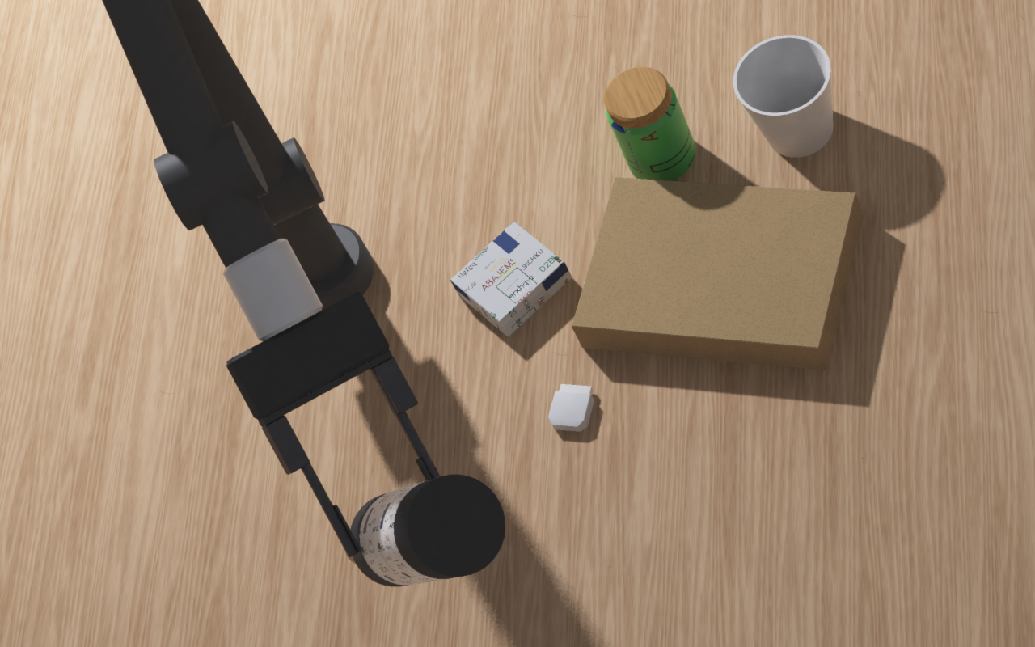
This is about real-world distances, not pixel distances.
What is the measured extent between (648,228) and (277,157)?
33.9 centimetres

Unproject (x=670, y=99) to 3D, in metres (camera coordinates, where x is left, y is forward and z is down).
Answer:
(-0.138, 2.359, -0.202)

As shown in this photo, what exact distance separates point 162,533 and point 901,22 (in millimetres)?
832

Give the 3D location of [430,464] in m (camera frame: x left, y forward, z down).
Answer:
(0.069, 2.096, 0.113)

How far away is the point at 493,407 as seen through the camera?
235.6 centimetres

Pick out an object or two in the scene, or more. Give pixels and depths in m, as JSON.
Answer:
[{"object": "jar", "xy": [649, 124], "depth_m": 2.354}, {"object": "plug", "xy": [572, 408], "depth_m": 2.317}]

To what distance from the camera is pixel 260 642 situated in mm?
2296

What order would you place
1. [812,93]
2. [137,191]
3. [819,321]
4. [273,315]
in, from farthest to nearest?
[137,191] → [812,93] → [819,321] → [273,315]

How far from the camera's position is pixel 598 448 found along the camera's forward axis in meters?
2.302

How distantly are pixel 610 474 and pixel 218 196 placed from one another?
453 millimetres

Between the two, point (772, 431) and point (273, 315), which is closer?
point (273, 315)

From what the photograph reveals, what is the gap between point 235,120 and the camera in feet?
7.424

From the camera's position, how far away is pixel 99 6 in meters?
2.758

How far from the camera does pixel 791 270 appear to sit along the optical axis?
2.295 meters

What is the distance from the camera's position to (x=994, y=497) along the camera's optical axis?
7.117ft

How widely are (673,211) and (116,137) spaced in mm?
626

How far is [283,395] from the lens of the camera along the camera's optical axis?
2.060 m

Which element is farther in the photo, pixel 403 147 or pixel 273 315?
pixel 403 147
